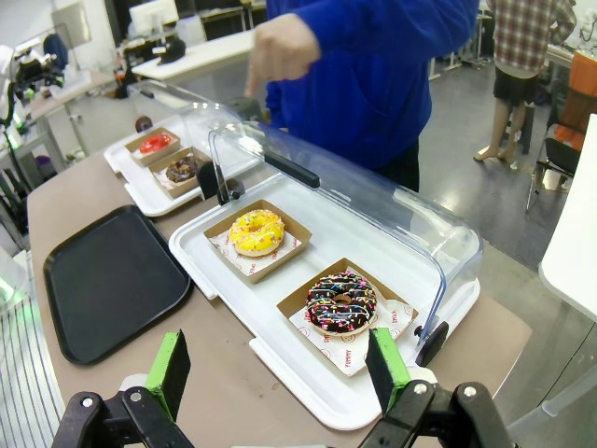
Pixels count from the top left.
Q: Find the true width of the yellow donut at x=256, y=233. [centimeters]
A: approx. 8.7cm
